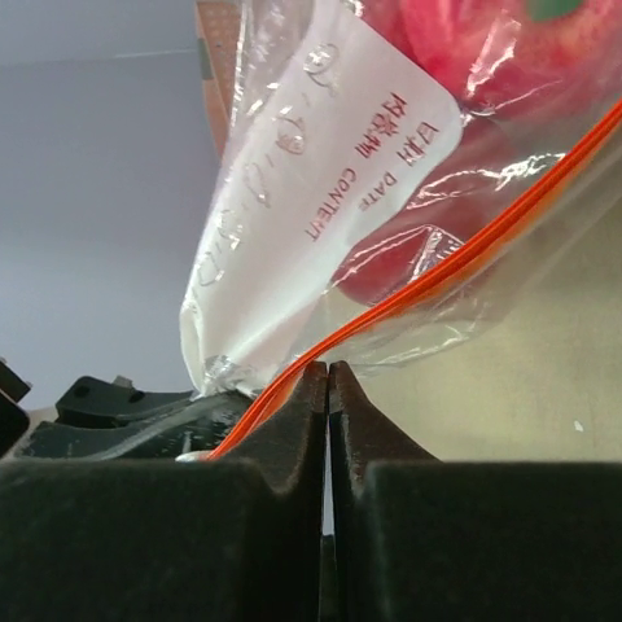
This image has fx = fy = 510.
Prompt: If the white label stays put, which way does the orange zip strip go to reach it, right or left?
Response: left

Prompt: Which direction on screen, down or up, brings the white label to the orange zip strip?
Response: down

